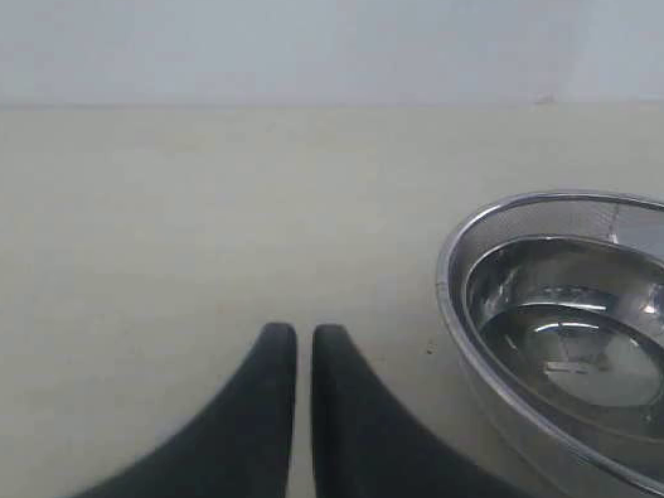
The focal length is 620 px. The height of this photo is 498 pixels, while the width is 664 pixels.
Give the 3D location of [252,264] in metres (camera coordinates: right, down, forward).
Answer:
(-0.057, 0.011, 0.444)

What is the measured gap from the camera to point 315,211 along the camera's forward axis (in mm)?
508

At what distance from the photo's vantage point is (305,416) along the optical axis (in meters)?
0.114

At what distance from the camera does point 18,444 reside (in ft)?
1.025

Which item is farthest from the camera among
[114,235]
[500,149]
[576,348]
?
[500,149]

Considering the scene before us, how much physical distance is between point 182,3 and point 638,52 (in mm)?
495

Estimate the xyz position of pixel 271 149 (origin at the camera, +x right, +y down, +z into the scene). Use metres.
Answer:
(-0.059, -0.097, 0.601)

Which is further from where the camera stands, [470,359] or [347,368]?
[470,359]

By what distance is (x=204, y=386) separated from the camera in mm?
349

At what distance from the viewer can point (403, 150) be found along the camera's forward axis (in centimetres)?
61.0

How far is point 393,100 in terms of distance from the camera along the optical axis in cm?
69.9

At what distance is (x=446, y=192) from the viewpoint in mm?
545

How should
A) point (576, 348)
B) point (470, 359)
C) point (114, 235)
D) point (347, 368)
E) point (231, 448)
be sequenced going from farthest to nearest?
point (114, 235), point (576, 348), point (470, 359), point (347, 368), point (231, 448)

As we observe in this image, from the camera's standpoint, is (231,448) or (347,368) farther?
(347,368)

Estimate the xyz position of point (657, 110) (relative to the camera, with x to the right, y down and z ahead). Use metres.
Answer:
(0.371, -0.159, 0.721)

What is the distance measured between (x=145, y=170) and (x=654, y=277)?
0.409 meters

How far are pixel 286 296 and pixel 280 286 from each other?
0.012 meters

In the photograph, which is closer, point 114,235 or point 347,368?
point 347,368

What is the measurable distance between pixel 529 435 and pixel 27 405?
0.833ft

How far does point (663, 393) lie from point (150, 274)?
0.324 metres

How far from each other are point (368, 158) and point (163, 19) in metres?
0.251

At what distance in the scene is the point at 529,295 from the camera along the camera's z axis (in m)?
0.385

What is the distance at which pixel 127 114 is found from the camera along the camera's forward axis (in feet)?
2.146
